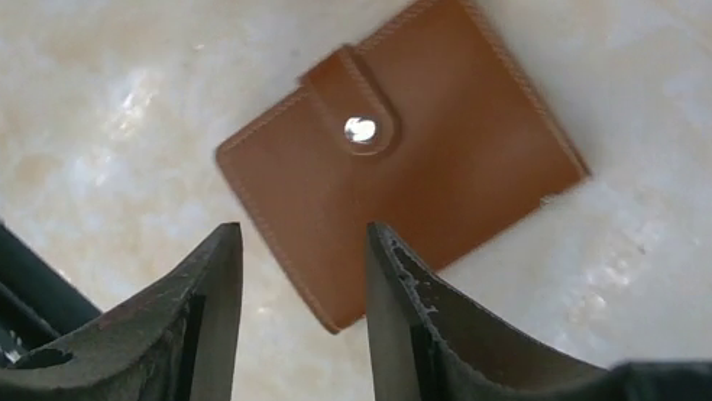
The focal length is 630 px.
Operator: How far away from the viewer does the brown card holder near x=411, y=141 sit? Use a full sentence.
Robot: The estimated depth of the brown card holder from the camera is 20.6cm.
Operator: Find the left/right offset of the brown card holder relative to the tips of the gripper. Use a full sentence.
Robot: Measured sideways from the fingers, the position of the brown card holder is 3.4cm to the right.
